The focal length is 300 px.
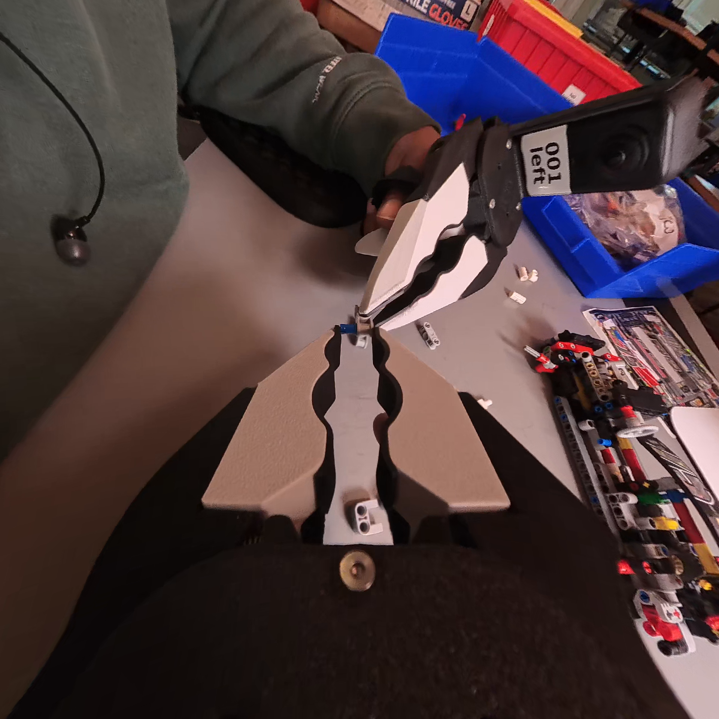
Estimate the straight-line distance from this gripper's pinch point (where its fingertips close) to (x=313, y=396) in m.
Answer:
0.07

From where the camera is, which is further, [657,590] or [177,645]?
[657,590]

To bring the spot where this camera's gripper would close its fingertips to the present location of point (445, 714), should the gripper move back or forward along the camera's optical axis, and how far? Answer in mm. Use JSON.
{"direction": "back", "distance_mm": 116}

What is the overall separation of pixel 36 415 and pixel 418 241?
19.6 cm

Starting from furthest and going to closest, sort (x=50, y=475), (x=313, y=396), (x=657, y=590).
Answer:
(x=657, y=590) → (x=50, y=475) → (x=313, y=396)

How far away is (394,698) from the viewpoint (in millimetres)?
38

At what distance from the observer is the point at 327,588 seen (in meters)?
0.05

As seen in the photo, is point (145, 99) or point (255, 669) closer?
point (255, 669)

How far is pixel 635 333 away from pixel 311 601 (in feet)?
1.71

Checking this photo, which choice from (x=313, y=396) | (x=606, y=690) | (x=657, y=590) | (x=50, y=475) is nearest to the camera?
(x=606, y=690)

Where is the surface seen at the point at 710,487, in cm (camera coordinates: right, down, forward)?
(33.7, 12.3, 29.0)

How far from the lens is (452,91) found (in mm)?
531

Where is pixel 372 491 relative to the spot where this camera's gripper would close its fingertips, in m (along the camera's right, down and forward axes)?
(0.008, 0.093, 0.026)

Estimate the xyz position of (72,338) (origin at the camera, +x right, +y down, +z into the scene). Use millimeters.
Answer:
(-140, -10, 147)

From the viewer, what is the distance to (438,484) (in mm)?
67

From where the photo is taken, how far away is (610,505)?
22.2cm

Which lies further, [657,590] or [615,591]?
[657,590]

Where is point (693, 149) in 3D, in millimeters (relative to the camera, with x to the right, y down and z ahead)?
(164, -103, 148)

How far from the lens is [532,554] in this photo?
55 millimetres

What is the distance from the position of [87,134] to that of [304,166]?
0.17 metres

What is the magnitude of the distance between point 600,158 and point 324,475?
0.715 ft

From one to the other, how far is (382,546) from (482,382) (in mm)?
226

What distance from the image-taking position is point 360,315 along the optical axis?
0.501 feet

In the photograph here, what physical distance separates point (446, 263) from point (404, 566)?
0.552ft

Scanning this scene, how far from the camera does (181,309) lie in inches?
7.56

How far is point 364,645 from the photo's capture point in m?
0.04

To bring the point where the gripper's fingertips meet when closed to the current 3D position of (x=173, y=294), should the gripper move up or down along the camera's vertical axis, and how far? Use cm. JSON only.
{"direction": "up", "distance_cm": 2.7}
